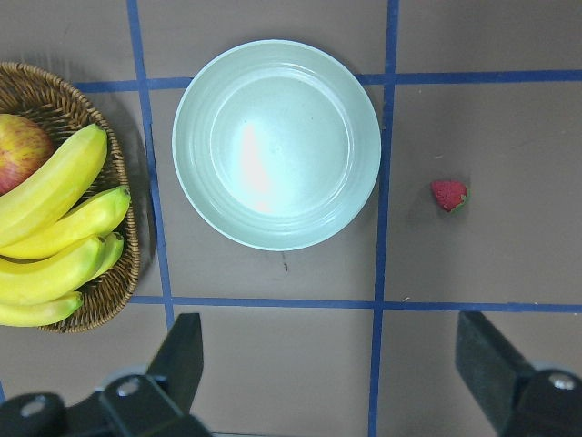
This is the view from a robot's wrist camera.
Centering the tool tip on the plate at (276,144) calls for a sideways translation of 4cm to the left.
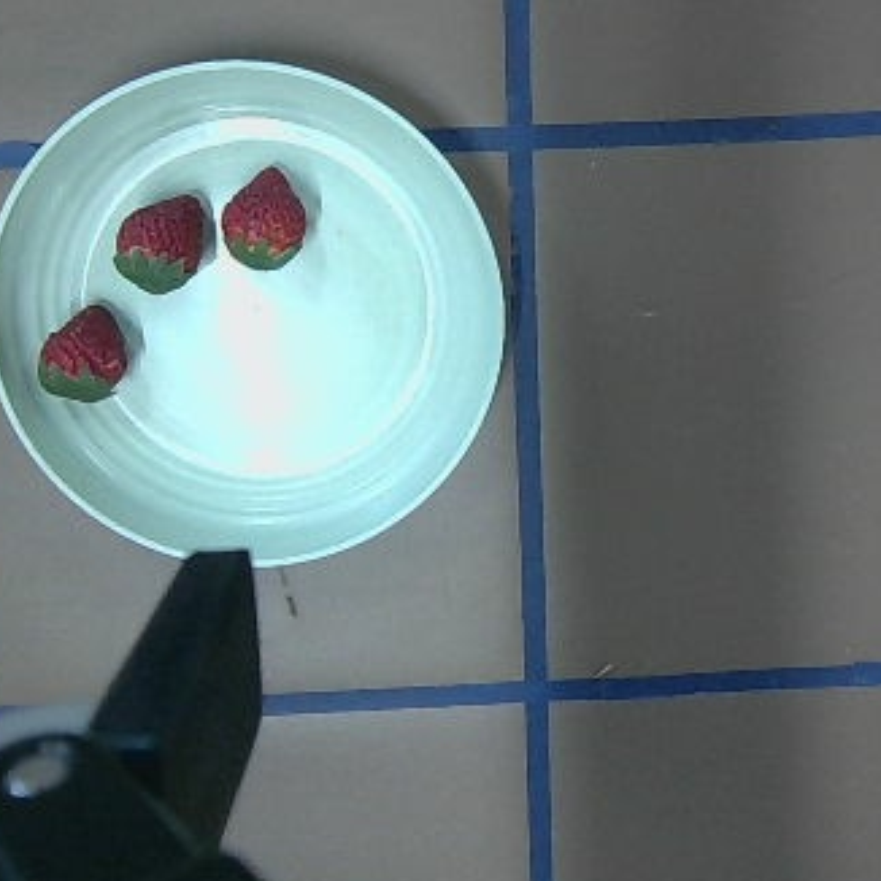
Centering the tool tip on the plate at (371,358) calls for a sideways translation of 9cm to the left.
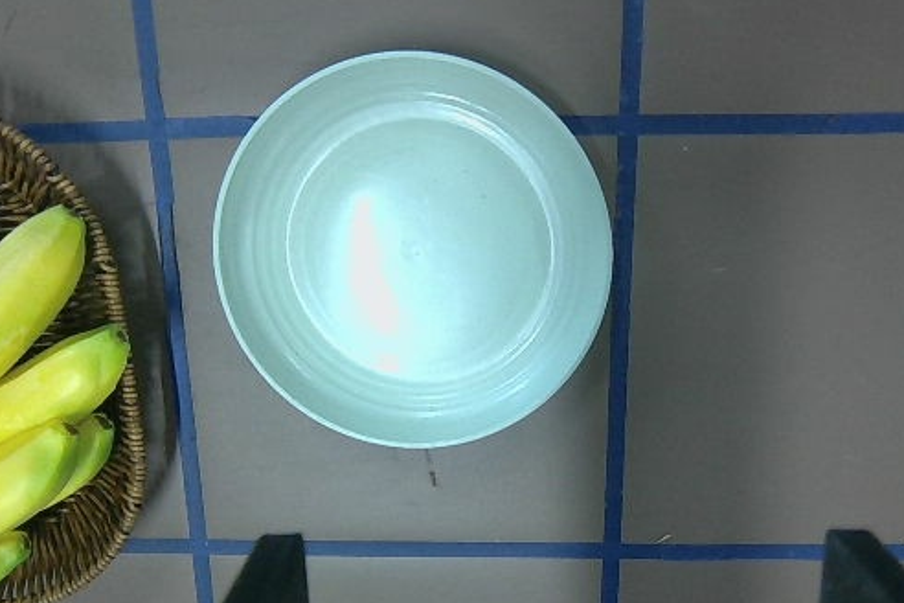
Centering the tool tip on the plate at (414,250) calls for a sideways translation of 6cm to the left.
